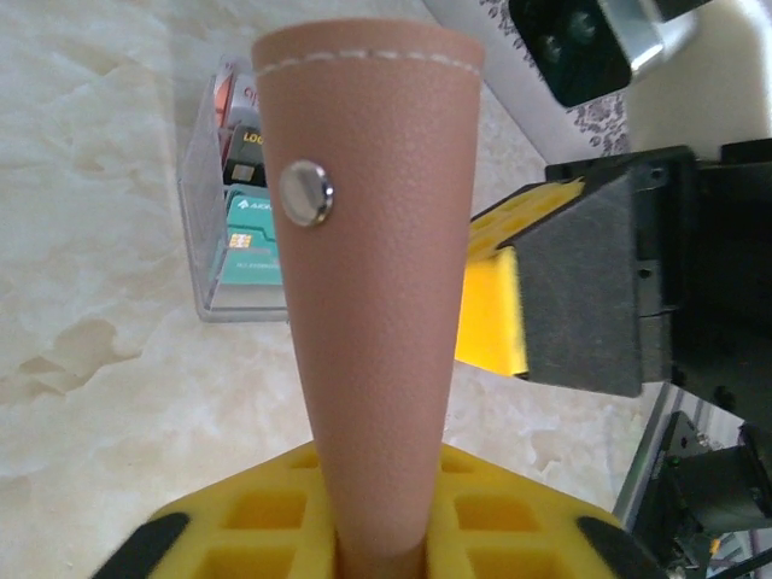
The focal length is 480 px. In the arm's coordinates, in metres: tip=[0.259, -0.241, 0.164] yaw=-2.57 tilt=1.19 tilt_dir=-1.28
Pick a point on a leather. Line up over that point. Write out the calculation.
Leather: pixel (374, 99)
Spot straight below the gripper: (173, 559)
Gap right in the picture ≈ -0.040 m (as if seen from straight overhead; perspective puts the point's pixel right of the landing spot)
Gap up in the picture ≈ 0.013 m
Picture right, in the arm's axes = (cos(yaw), sin(yaw)) = (cos(-2.57), sin(-2.57)) = (-0.841, -0.541)
Picture up, in the arm's axes = (-sin(yaw), cos(yaw)) = (0.541, -0.841)
Move = gap right * picture right + gap up * picture up = -0.040 * (-0.841, -0.541) + 0.013 * (0.541, -0.841) = (0.041, 0.011) m
New position = tip + move = (0.259, -0.241) + (0.041, 0.011) = (0.300, -0.230) m
Length of the move = sqrt(0.041^2 + 0.011^2) = 0.042 m
Lined up to begin with (within 0.02 m)? 0.042 >= 0.02, so no
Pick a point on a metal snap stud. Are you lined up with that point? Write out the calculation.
Metal snap stud: pixel (304, 183)
Spot straight below the gripper: (173, 559)
Gap right in the picture ≈ -0.043 m (as if seen from straight overhead; perspective puts the point's pixel right of the landing spot)
Gap up in the picture ≈ 0.007 m
Picture right, in the arm's axes = (cos(yaw), sin(yaw)) = (cos(-2.57), sin(-2.57)) = (-0.841, -0.541)
Picture up, in the arm's axes = (-sin(yaw), cos(yaw)) = (0.541, -0.841)
Move = gap right * picture right + gap up * picture up = -0.043 * (-0.841, -0.541) + 0.007 * (0.541, -0.841) = (0.040, 0.017) m
New position = tip + move = (0.259, -0.241) + (0.040, 0.017) = (0.299, -0.224) m
Length of the move = sqrt(0.040^2 + 0.017^2) = 0.043 m
Lined up (within 0.02 m)? 0.043 >= 0.02, so no
